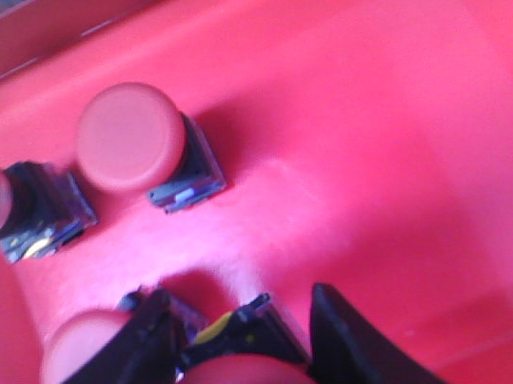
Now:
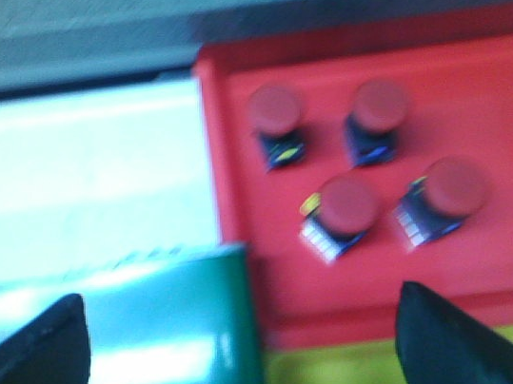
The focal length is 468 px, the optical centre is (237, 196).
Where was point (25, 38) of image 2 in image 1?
out of view
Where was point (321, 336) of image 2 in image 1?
out of view
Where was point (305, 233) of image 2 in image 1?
hidden
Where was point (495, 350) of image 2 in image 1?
on the gripper
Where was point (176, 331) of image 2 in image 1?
out of view
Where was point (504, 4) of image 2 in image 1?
out of view
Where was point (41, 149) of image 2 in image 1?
out of view
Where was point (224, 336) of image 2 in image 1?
out of view
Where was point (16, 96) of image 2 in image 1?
out of view
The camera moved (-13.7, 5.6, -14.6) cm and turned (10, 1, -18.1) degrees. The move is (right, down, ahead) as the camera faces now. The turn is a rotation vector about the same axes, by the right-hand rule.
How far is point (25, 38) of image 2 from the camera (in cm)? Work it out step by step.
Same point in image 1: out of view, so can't triangulate
Depth ≈ 32.3 cm
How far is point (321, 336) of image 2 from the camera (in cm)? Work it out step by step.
Same point in image 1: out of view, so can't triangulate
Depth ≈ 30.3 cm
